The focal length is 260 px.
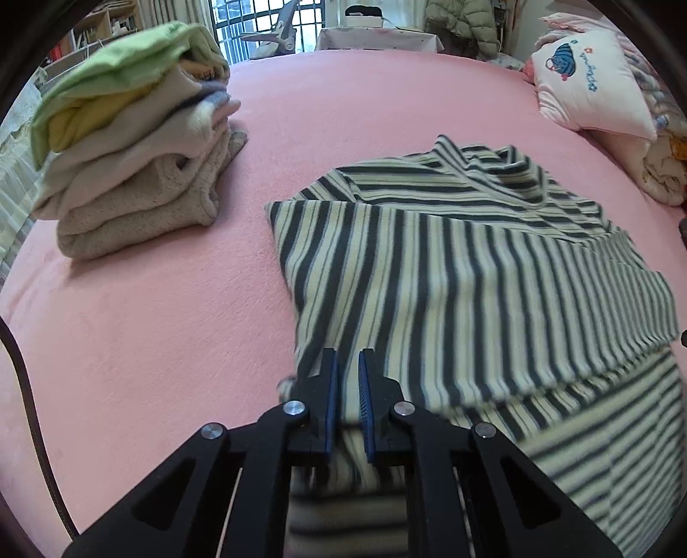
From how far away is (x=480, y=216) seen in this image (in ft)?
0.64

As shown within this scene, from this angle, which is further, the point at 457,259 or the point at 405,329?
the point at 457,259

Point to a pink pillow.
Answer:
[593,77]

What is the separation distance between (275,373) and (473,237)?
0.17 metres

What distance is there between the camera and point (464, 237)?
0.18m

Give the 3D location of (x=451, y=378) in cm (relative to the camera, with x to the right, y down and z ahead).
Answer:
(5.7, 4.6, 12.7)

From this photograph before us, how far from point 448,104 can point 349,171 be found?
32.9cm

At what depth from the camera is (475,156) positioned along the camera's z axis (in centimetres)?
24.5

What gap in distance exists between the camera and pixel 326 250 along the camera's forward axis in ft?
0.56

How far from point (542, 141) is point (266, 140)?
0.47 metres

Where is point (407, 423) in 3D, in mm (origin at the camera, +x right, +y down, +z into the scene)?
(19, 39, 70)

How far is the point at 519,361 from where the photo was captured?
127 mm

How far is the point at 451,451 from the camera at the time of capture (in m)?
0.06

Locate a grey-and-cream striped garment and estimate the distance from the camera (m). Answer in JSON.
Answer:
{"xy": [451, 266], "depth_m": 0.163}

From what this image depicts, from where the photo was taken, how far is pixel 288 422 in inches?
2.76

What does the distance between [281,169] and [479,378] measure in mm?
246

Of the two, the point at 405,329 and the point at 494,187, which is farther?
the point at 494,187

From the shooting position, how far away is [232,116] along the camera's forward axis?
0.35 metres

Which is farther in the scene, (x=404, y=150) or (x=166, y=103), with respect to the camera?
(x=404, y=150)
